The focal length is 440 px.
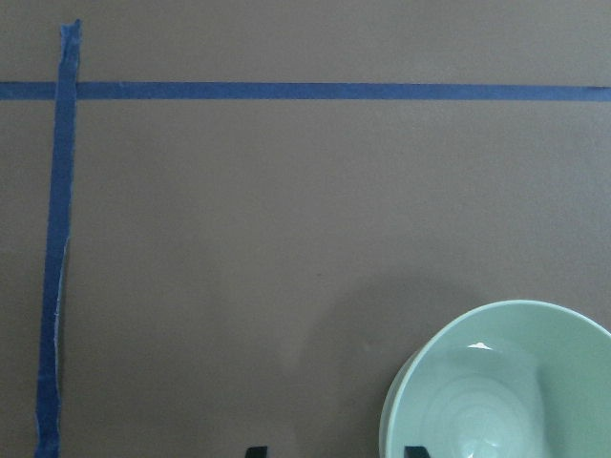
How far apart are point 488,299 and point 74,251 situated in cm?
20.3

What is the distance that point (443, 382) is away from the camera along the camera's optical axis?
209mm

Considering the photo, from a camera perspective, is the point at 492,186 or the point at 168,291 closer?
the point at 168,291

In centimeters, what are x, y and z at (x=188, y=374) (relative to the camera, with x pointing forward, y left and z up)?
(19.9, 5.3, -6.4)

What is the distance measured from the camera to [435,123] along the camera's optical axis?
0.248 metres

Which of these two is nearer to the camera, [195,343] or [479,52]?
[195,343]

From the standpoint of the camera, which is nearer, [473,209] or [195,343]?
[195,343]

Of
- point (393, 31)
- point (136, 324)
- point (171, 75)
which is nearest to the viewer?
point (136, 324)

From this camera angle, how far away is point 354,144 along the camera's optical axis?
0.780ft

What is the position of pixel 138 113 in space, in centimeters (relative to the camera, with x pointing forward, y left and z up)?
(22.6, 8.5, 6.0)

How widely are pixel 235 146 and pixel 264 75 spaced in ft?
0.147

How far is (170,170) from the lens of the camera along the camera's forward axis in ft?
0.724

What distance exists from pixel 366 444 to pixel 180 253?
0.404 ft

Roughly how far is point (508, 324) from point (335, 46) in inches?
6.79

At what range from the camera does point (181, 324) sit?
203 millimetres

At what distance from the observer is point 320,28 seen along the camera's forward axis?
0.253 metres

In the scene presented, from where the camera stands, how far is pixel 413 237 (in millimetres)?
230

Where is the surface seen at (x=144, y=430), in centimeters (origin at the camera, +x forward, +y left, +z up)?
(19.1, 6.9, -8.6)

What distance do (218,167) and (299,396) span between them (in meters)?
0.117

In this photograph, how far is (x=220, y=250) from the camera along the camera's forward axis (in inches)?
8.42

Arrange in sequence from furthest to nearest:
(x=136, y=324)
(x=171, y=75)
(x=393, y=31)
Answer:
(x=393, y=31) → (x=171, y=75) → (x=136, y=324)

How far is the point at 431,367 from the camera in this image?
0.209 metres

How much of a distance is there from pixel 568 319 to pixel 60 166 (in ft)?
0.785
